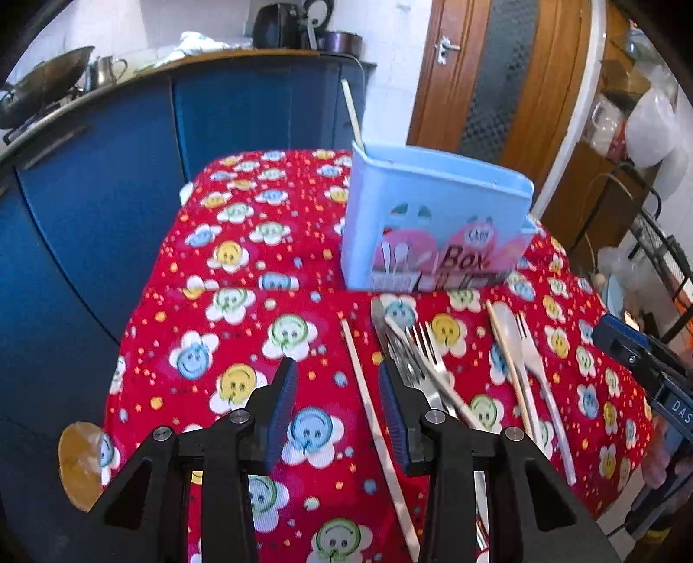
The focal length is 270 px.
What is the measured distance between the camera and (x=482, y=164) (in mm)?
210

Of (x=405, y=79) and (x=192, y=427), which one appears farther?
(x=405, y=79)

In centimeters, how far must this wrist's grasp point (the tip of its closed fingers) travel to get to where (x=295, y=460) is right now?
6.8

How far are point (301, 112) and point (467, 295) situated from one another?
3.156ft

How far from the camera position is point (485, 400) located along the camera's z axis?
166 millimetres

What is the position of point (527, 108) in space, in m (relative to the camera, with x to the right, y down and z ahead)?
(0.987, -0.994, 0.884)

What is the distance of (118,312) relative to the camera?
19.43 inches

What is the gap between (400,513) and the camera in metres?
0.11

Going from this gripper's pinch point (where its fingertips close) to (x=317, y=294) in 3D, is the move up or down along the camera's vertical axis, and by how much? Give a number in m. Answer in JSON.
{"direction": "up", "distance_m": 0.037}

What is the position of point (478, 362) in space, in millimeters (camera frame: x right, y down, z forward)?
(108, 52, 186)

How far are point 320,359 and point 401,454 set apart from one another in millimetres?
113

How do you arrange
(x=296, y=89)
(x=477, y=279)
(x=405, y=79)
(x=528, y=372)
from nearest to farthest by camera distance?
(x=528, y=372) < (x=477, y=279) < (x=296, y=89) < (x=405, y=79)

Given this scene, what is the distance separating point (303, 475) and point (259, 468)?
0.283 feet

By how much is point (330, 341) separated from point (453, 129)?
4.966 ft

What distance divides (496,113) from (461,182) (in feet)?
4.74

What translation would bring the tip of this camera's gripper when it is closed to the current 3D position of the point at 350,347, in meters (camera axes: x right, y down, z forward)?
(0.007, 0.000, 0.053)

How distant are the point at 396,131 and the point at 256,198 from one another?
1.42m

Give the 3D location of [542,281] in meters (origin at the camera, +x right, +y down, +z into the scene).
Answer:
(0.248, -0.019, 0.260)

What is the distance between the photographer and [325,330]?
7.71 inches

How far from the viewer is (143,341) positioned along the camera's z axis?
167mm

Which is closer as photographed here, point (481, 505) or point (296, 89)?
point (481, 505)

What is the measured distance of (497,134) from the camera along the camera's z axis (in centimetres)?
108.7

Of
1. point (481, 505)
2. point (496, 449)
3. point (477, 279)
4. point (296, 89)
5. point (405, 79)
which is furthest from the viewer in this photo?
point (405, 79)

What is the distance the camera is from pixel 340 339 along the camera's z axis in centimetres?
19.2

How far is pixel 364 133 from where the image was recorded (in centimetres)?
142.5

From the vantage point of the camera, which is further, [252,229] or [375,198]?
[252,229]

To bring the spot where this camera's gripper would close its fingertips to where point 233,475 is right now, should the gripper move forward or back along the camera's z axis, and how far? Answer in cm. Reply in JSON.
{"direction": "back", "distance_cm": 7.8}
